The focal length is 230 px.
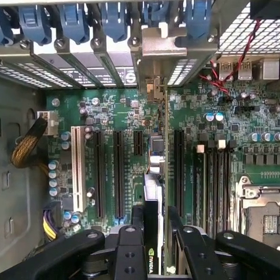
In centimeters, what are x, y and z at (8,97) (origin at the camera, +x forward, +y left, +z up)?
(18.4, 10.6, 3.4)

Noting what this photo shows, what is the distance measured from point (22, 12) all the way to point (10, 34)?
1.6 centimetres

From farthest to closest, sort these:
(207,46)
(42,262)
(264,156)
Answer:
(264,156) > (207,46) > (42,262)

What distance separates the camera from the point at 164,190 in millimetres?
155

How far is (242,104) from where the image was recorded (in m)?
0.230

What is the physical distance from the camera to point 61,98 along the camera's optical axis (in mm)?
234

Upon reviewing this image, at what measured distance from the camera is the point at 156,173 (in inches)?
6.46

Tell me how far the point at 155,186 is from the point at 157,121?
0.305 ft

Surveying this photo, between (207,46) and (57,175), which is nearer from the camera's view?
(207,46)

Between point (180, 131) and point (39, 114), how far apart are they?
0.134 metres

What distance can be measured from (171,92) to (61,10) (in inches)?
5.41

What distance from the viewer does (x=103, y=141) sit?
23.3cm

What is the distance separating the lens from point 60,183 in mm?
237

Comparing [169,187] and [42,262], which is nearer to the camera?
[42,262]

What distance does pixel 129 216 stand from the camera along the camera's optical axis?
0.781 feet

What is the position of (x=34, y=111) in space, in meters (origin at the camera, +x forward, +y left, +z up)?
(0.224, 0.103, 0.028)

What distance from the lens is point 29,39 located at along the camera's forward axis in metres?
0.117

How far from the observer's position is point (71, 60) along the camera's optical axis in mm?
141

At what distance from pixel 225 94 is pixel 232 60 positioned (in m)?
0.031

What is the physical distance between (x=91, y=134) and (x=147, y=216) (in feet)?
0.376

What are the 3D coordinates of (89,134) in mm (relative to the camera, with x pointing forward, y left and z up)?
(230, 50, 5)

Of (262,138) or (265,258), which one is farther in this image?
(262,138)

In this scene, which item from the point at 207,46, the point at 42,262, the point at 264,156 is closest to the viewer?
the point at 42,262
